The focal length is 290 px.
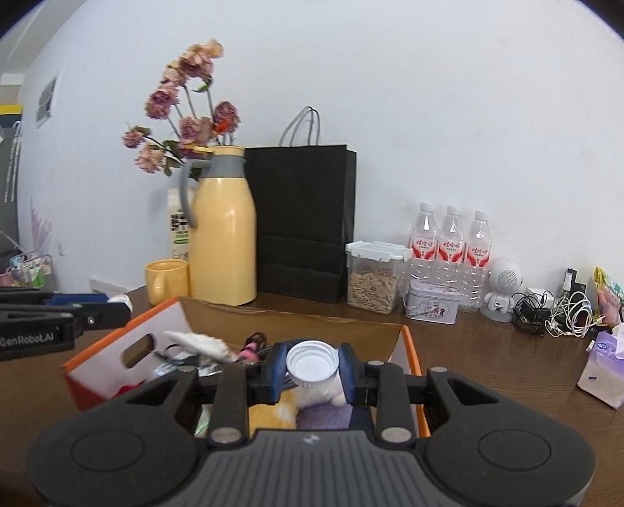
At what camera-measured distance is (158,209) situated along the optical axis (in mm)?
861

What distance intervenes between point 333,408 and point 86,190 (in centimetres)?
141.0

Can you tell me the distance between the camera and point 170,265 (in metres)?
0.586

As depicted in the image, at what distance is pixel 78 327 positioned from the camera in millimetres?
112

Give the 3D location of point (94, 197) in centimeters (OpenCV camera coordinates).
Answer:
(-97.1, -37.6, 98.3)

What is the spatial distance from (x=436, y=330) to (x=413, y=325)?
1.85 inches

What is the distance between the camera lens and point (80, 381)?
21.0cm

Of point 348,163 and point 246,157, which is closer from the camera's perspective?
point 348,163

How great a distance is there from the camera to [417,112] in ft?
1.803

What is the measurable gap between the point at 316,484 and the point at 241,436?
21 mm

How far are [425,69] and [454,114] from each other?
0.131 metres

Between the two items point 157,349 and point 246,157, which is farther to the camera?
point 246,157

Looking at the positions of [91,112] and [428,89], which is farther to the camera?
[91,112]

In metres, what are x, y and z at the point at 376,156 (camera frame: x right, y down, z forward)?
(0.147, -0.287, 0.611)

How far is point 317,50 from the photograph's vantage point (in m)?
0.570

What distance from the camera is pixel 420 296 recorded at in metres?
0.532

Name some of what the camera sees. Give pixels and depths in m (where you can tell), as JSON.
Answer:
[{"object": "seed container", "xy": [373, 281], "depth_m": 0.555}, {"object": "tin", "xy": [429, 306], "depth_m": 0.528}, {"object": "white ribbed cap", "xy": [312, 367], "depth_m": 0.130}, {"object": "tissue pack", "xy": [601, 371]}]

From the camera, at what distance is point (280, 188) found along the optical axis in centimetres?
60.3
